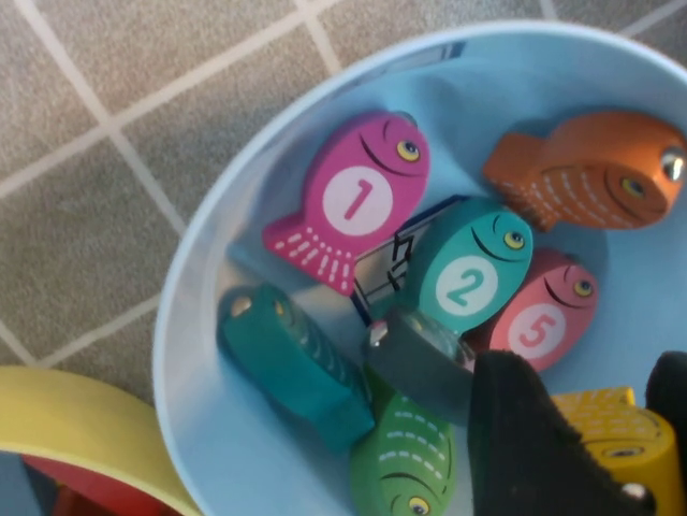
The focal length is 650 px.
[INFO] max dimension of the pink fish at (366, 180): 1.5 inches.
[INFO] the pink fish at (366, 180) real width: 0.9 inches.
